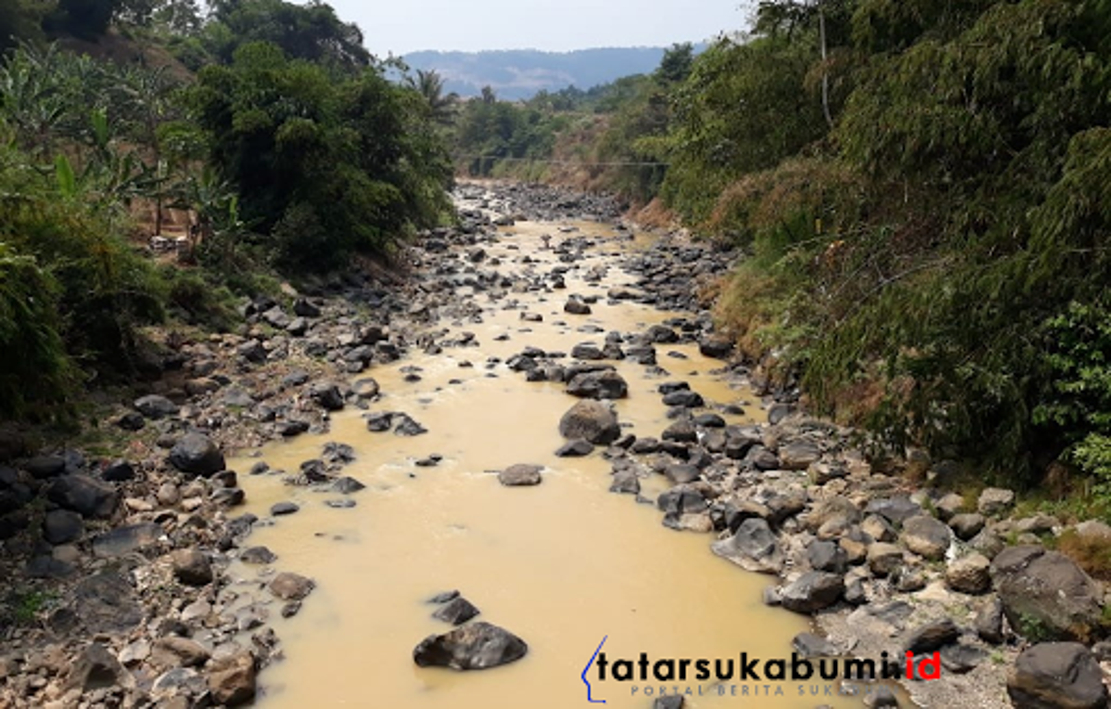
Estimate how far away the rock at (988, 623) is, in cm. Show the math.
Endpoints: (991, 597), (991, 643)
Real size ~ 34.7 cm
Size in the image = 643 - 597 = 46 px
Focal length ~ 780 px
Distance from the camera = focal length * real size / size in the image = 780 * 34.7 / 46 = 588.4 cm
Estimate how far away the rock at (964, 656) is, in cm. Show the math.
Endpoints: (941, 655), (987, 655)
Real size ~ 34.5 cm
Size in the image = 987 - 941 = 46 px
Distance from the camera = focal length * real size / size in the image = 780 * 34.5 / 46 = 585.0 cm
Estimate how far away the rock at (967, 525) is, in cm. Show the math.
Endpoints: (948, 524), (985, 524)
Real size ~ 34.1 cm
Size in the image = 985 - 948 = 37 px
Distance from the camera = focal length * real size / size in the image = 780 * 34.1 / 37 = 718.9 cm
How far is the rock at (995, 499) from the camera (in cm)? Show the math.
Endpoints: (976, 501), (1015, 501)
Real size ~ 35.5 cm
Size in the image = 1015 - 976 = 39 px
Distance from the camera = focal length * real size / size in the image = 780 * 35.5 / 39 = 710.0 cm
